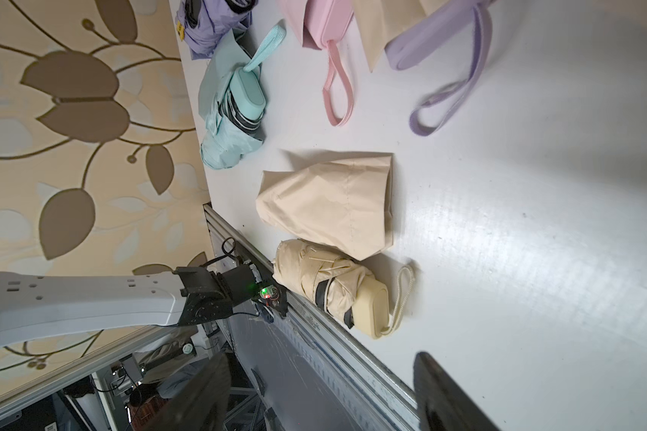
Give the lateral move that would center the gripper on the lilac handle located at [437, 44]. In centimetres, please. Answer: 6.2 centimeters right.
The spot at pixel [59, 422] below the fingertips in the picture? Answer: Yes.
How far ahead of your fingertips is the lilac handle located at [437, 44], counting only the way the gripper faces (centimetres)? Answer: Approx. 9.8 centimeters.
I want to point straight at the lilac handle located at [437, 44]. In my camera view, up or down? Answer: Up.
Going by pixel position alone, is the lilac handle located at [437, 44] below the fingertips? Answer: No.
